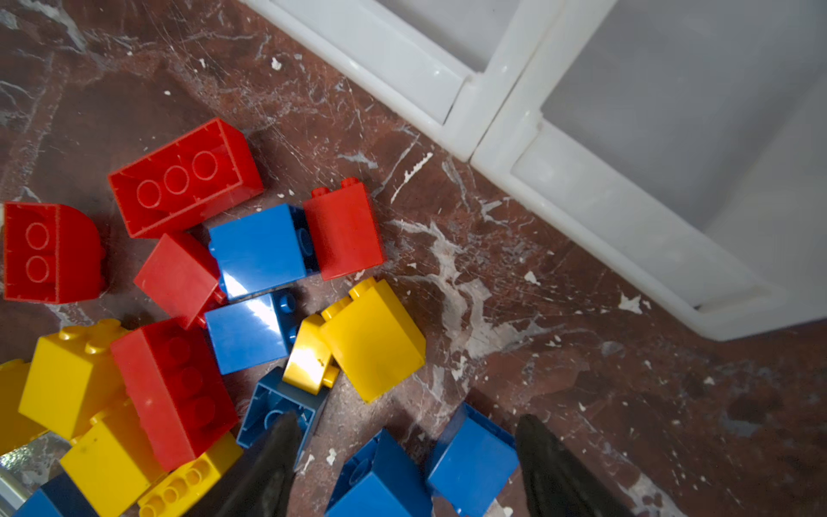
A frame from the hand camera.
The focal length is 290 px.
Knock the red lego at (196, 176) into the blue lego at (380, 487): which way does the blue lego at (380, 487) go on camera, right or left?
right

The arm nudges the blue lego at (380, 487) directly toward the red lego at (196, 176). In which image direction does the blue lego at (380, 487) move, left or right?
left

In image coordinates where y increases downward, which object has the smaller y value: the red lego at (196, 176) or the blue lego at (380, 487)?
the red lego

